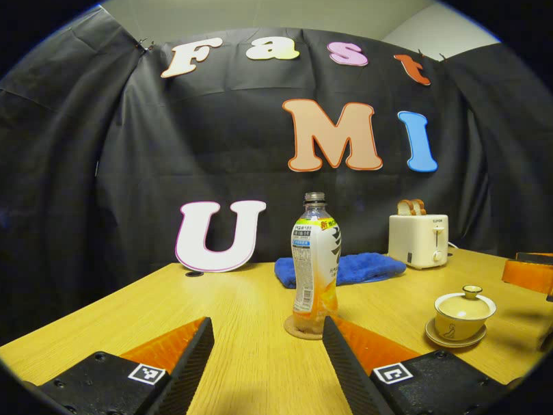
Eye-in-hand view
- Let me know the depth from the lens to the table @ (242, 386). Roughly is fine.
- 0.14 m, roughly.
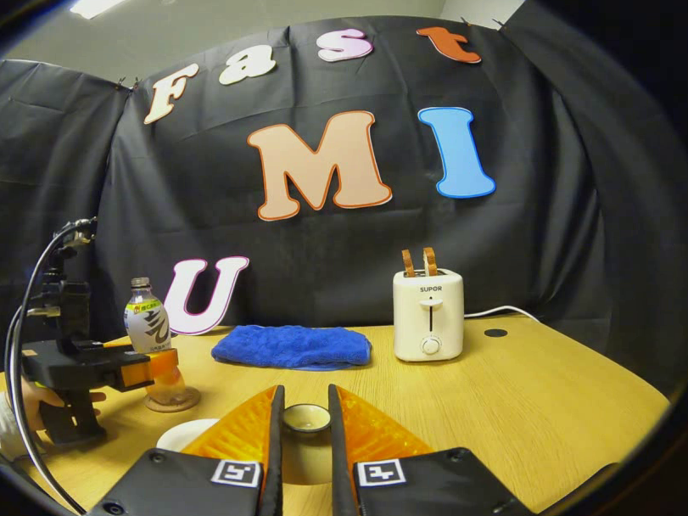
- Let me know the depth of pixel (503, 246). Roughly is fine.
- 0.64 m, roughly.
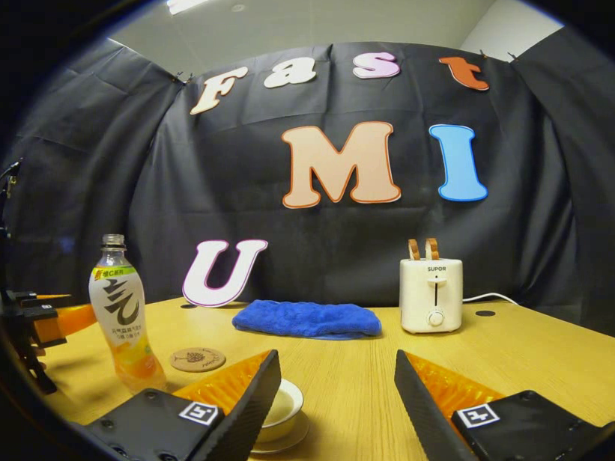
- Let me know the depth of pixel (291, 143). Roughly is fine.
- 0.84 m, roughly.
